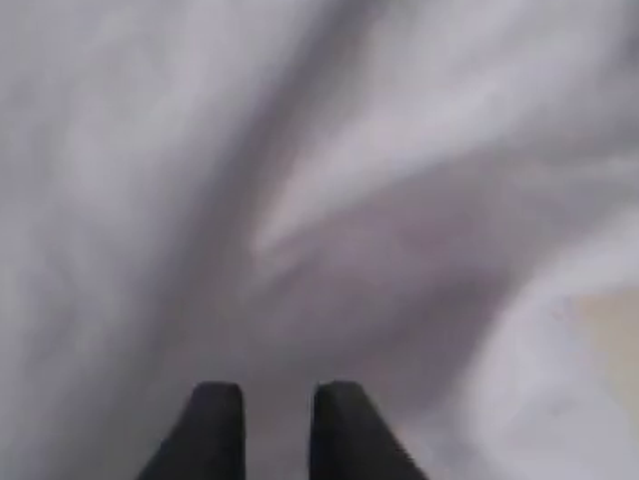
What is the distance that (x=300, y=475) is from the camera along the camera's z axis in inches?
7.52

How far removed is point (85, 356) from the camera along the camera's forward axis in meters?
0.20

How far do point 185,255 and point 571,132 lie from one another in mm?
93

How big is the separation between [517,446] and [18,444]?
0.359ft

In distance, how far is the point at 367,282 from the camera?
8.04 inches

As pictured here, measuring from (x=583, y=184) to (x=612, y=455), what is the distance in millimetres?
58

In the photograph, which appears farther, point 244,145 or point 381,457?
point 244,145

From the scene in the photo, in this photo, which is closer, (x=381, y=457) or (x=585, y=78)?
(x=381, y=457)

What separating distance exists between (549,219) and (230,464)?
0.13 m

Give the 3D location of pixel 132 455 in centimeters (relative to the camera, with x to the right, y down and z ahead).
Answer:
(-4.3, 4.9, 20.3)

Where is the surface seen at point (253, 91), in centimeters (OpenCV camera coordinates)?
(-1.6, -3.6, 21.3)

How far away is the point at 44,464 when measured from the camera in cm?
20.0

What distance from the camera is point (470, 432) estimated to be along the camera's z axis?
0.621 feet

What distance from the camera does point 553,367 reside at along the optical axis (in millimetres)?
195

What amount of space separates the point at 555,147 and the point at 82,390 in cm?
12.2

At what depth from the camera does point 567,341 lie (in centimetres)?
19.6

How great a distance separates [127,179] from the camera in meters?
0.21

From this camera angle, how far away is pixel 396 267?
0.20 m

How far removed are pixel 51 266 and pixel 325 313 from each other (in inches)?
2.61

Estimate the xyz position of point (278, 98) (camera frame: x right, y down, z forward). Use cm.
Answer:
(-1.0, -3.4, 21.2)

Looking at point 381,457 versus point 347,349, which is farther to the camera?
point 347,349
